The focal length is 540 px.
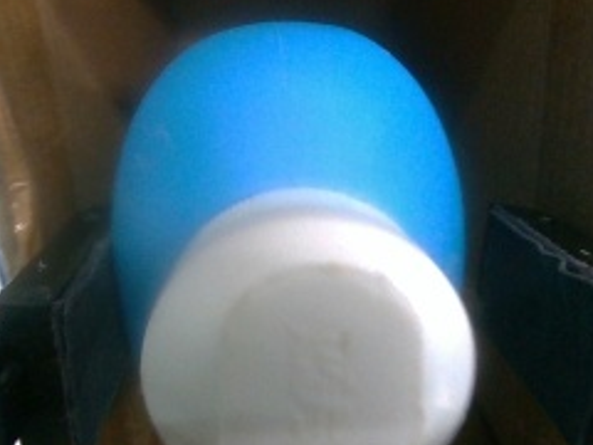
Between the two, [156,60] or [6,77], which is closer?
[6,77]

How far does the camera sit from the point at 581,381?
0.241ft

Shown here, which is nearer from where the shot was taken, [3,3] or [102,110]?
[3,3]

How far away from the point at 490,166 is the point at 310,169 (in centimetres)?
5.9

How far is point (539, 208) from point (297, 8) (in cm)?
15.7

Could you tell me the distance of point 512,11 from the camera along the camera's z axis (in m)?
0.113

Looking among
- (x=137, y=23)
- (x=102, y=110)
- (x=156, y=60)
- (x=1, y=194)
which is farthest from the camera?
(x=156, y=60)

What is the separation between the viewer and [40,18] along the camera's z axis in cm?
9.1

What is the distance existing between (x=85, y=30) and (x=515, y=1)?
9.0 cm

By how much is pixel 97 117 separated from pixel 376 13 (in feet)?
0.466

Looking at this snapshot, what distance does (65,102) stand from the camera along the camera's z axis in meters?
0.097

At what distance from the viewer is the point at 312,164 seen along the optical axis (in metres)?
0.071

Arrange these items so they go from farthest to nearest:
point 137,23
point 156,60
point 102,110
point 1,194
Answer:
point 156,60, point 137,23, point 102,110, point 1,194

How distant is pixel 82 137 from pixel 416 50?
0.127 m

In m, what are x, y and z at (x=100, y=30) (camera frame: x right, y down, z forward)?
(-0.046, -0.045, 0.123)

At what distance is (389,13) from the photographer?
21.4 centimetres

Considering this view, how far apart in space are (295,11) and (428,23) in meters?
0.065

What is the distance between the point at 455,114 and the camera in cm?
14.4

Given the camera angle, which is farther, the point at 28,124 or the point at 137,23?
the point at 137,23

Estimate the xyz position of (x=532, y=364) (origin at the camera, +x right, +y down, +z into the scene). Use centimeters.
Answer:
(3.6, 2.2, 8.4)

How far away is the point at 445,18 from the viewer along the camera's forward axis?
0.512 ft

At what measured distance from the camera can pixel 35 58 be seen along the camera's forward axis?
8.8 centimetres

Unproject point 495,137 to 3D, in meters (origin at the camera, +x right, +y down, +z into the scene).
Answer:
(0.040, -0.017, 0.112)
